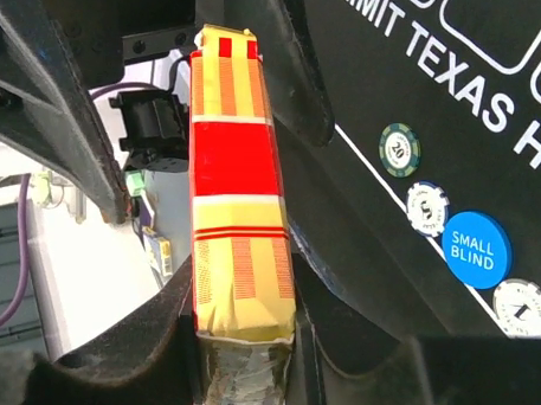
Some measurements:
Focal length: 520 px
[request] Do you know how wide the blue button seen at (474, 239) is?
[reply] 5.0 centimeters
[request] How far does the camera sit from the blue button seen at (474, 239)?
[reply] 32.6 centimeters
